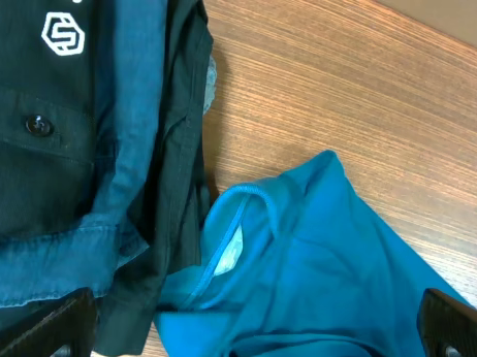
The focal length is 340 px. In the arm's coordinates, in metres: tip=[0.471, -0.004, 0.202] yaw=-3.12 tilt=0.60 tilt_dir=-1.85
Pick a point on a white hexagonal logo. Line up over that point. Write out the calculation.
White hexagonal logo: at (64, 36)
Going straight down, the gripper lands at: (213, 252)
Offset right in the picture ≈ -0.092 m
Offset up in the picture ≈ 0.127 m
Picture right, in the arm's axes = (cos(yaw), sin(yaw)) = (cos(-3.12), sin(-3.12)) = (-1.000, -0.022)
Picture up, in the arm's axes = (-sin(yaw), cos(yaw)) = (0.022, -1.000)
Move = offset right × picture right + offset up × picture up = -0.092 × (-1.000, -0.022) + 0.127 × (0.022, -1.000) = (0.095, -0.125) m
New position = tip + move = (0.471, -0.004) + (0.095, -0.125) = (0.566, -0.129) m
Length of the move = √(0.095² + (-0.125)²) = 0.157 m
Lined up before moving (within 0.02 m)? 0.157 ≥ 0.02, so no
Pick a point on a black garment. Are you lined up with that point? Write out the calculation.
Black garment: at (10, 156)
Going straight down, the gripper lands at: (213, 252)
Offset right in the picture ≈ -0.110 m
Offset up in the picture ≈ 0.055 m
Picture right, in the arm's axes = (cos(yaw), sin(yaw)) = (cos(-3.12), sin(-3.12)) = (-1.000, -0.022)
Picture up, in the arm's axes = (-sin(yaw), cos(yaw)) = (0.022, -1.000)
Move = offset right × picture right + offset up × picture up = -0.110 × (-1.000, -0.022) + 0.055 × (0.022, -1.000) = (0.111, -0.053) m
New position = tip + move = (0.471, -0.004) + (0.111, -0.053) = (0.582, -0.057) m
Length of the move = √(0.111² + (-0.053)²) = 0.123 m
Lined up (within 0.02 m)? 0.123 ≥ 0.02, so no
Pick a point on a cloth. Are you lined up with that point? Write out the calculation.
Cloth: at (297, 299)
Going straight down, the gripper lands at: (213, 252)
Offset right in the picture ≈ 0.076 m
Offset up in the picture ≈ -0.043 m
Picture right, in the arm's axes = (cos(yaw), sin(yaw)) = (cos(-3.12), sin(-3.12)) = (-1.000, -0.022)
Picture up, in the arm's axes = (-sin(yaw), cos(yaw)) = (0.022, -1.000)
Move = offset right × picture right + offset up × picture up = 0.076 × (-1.000, -0.022) + (-0.043) × (0.022, -1.000) = (-0.077, 0.041) m
New position = tip + move = (0.471, -0.004) + (-0.077, 0.041) = (0.394, 0.037) m
Length of the move = √((-0.077)² + 0.041²) = 0.087 m
Lined up (within 0.02 m)? 0.087 ≥ 0.02, so no
